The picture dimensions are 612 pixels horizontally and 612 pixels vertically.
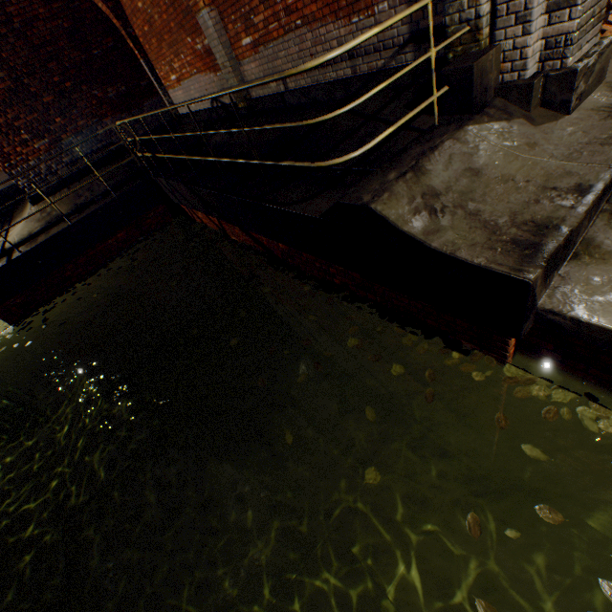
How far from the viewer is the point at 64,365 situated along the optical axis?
41.9ft

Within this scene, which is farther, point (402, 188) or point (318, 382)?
point (318, 382)

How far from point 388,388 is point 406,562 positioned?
2.73 meters

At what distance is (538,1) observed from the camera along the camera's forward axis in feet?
8.92

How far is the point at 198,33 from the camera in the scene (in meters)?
6.54

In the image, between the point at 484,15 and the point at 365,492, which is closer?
the point at 484,15

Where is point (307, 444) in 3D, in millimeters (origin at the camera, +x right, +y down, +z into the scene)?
(32, 3113, 6895)

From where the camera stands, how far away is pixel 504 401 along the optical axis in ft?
11.3

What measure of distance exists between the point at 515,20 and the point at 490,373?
3.30 meters

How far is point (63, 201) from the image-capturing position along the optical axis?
8625mm

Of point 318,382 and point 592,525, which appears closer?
point 592,525

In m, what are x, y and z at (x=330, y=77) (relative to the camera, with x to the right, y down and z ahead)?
(0.39, -3.63, 4.87)

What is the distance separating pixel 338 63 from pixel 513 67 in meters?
2.51

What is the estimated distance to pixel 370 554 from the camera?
5.23m

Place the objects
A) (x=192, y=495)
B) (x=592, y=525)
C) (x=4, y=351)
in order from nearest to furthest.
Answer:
(x=592, y=525)
(x=192, y=495)
(x=4, y=351)

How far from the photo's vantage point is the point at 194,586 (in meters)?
6.05

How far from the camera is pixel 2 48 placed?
733 centimetres

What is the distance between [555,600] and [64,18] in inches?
592

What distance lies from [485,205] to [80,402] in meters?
12.9

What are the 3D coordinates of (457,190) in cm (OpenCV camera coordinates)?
(134, -102, 270)

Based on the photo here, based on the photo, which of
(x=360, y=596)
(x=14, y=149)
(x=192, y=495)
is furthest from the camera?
(x=14, y=149)

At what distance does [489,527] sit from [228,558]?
194 inches

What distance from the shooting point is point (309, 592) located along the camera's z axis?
5.26 meters
